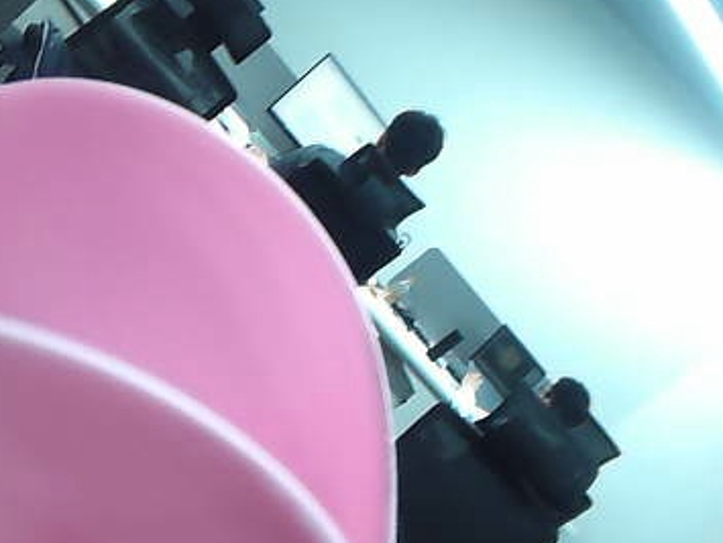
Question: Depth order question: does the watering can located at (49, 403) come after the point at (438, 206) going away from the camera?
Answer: no

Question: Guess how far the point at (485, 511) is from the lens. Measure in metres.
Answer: 2.11m

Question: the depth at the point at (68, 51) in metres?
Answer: 2.56m

